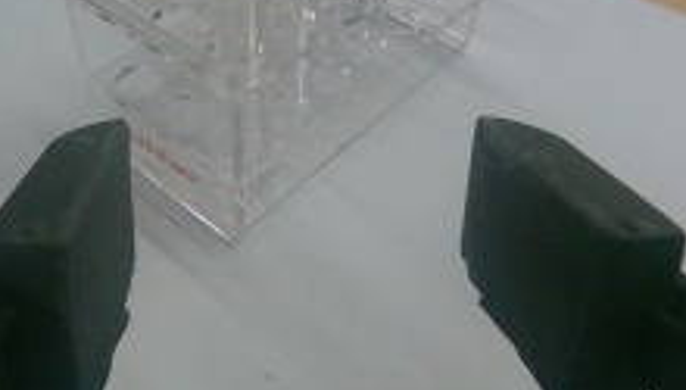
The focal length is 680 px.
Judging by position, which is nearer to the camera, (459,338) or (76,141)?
(76,141)

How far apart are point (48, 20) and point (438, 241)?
0.214 meters

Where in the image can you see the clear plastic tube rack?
(294, 39)

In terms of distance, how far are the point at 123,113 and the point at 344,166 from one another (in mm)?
88

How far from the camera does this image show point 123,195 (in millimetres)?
94

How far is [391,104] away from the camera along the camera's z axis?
11.48 inches

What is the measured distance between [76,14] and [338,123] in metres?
0.108

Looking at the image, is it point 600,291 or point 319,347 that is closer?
point 600,291

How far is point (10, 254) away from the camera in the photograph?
0.226 feet

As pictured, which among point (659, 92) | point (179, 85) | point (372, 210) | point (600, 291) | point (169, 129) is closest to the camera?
point (600, 291)

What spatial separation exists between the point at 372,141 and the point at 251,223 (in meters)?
0.067

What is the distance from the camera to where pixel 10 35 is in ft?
0.992

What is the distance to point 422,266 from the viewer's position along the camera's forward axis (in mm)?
243

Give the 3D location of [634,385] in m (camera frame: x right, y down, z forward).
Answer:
(0.034, 0.022, 0.085)

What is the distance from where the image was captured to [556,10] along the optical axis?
0.355 meters

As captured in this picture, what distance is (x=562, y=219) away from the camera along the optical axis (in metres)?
0.085

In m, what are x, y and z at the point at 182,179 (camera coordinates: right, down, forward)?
(-0.057, -0.006, 0.237)

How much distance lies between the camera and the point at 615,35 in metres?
0.344
